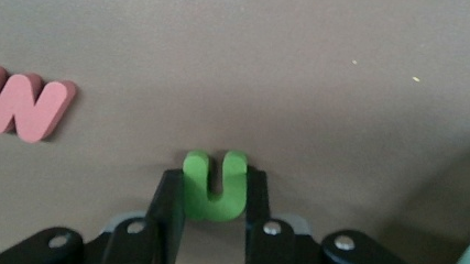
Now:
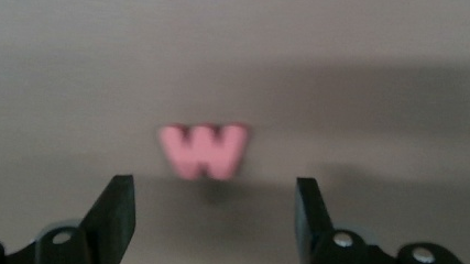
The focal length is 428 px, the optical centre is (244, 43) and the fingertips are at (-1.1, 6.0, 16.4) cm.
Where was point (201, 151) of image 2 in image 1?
[17, 105]
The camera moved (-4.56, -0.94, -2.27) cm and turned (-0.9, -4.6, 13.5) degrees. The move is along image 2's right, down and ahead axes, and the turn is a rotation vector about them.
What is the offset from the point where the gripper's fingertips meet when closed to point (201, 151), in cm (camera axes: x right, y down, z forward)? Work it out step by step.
Match in image 1: (17, 105)
Lens distortion: small
Corrected for the turn = (17, 105) rotated by (0.9, 4.6, -13.5) degrees = (78, 141)
Parallax in x = 78 - 201 = -123 px
Pixels from centre = 78 - 244 = -166 px
Depth = (focal length * move right - pixels from centre * move ahead) / parallax = (428 * (-4.56) - (-166) * (-2.27)) / (-123) = (-1951.68 - 376.82) / (-123) = -2328.5 / (-123) = 18.9 cm
Right of the camera = (x - centre x) * depth / focal length = (201 - 244) * 18.9 / 428 = -1.9 cm
Down from the camera = (y - centre y) * depth / focal length = (151 - 43) * 18.9 / 428 = 4.8 cm
From the fingertips = (right, down, depth) - fingertips = (-1.9, 4.8, 18.9) - (-1.1, 6.0, 16.4) = (-0.8, -1.2, 2.5) cm
Between the fingers? no
